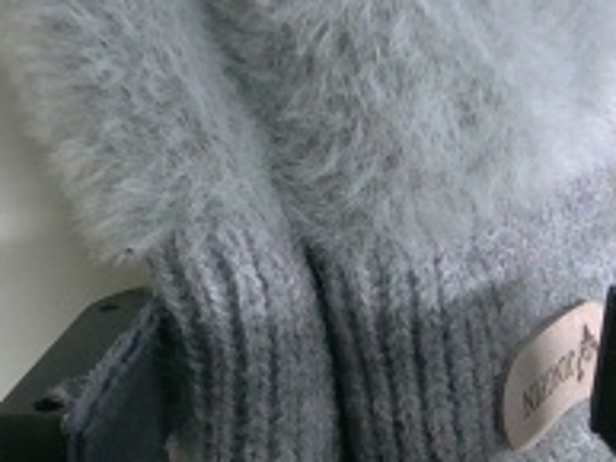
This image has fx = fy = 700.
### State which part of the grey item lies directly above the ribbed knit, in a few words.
The fluffy, furry part

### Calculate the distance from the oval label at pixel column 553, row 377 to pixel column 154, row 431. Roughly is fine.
I get 3 in.

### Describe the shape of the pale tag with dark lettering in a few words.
Curved, rounded, elongated oval

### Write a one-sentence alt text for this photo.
A close-up of a soft grey item with fluffy fur and ribbed knit, with black gripper parts at the edges.

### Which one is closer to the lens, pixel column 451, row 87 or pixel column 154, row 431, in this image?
The nearer one is pixel column 154, row 431.

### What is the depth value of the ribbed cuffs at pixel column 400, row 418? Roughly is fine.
Estimated at 5 in.

